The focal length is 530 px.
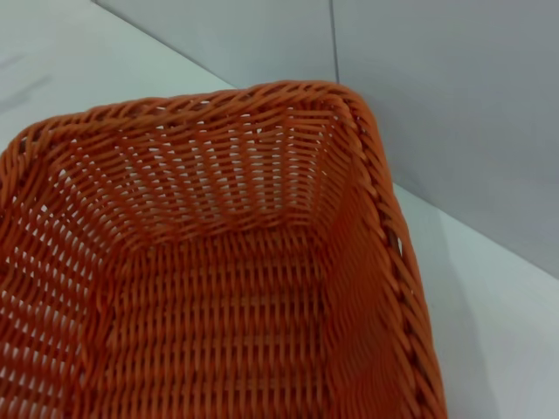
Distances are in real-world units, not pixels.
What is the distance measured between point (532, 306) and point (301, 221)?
14.9 cm

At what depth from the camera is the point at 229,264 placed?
352 millimetres

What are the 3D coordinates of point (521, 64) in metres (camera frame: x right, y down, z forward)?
(0.107, -0.066, 0.241)

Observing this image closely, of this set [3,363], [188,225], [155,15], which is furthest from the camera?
[155,15]

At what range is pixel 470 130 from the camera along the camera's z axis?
0.29 m

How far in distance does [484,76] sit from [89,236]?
253 mm

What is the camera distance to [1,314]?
27.7 cm

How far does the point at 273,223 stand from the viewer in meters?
0.36

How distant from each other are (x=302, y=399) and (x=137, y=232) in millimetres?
159

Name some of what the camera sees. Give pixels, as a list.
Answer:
- basket (228,175)

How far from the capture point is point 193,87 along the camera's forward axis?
495 millimetres

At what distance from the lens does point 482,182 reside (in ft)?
1.01

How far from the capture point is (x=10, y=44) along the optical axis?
1.973 ft

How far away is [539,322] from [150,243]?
250mm

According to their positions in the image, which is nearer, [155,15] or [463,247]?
[463,247]

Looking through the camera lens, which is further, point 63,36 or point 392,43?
point 63,36

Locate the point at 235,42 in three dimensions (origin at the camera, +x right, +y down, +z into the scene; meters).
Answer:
(-0.040, -0.136, 0.429)

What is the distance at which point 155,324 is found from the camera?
334 millimetres
